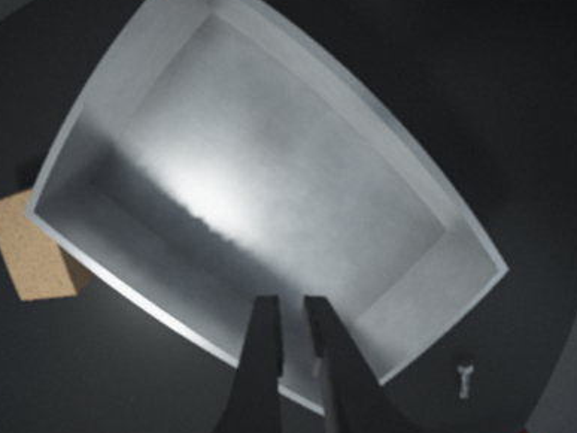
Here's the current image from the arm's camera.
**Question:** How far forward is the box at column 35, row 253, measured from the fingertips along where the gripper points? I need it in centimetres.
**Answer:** 12.2 centimetres

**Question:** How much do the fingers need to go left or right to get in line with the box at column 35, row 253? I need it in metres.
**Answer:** 0.201 metres left

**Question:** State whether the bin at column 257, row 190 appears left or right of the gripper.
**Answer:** left

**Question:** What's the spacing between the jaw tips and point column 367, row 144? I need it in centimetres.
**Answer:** 18.7 centimetres

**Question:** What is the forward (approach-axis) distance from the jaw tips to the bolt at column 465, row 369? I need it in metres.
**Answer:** 0.147 metres

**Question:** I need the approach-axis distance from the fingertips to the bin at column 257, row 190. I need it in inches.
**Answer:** 6.6 inches

